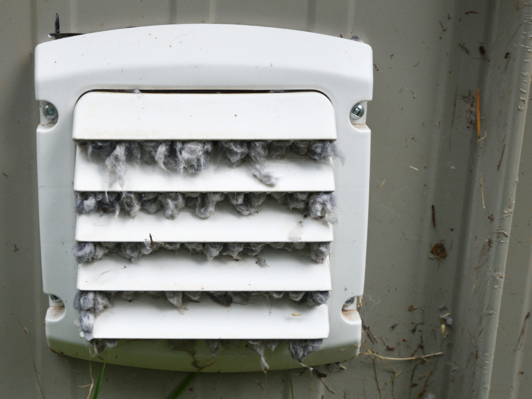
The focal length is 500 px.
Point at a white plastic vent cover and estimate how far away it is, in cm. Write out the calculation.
Pixel: (203, 110)
Edge pixels: (183, 25), (225, 368)
Span in pixels = sqrt((225 - 183)^2 + (368 - 25)^2) = 346 px
Actual span: about 18.5 cm
Distance from the camera = focal length * actual span / span in pixels = 500 * 18.5 / 346 = 26.7 cm
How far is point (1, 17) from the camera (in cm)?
30.1
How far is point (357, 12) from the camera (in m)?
0.30
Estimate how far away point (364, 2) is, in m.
0.30
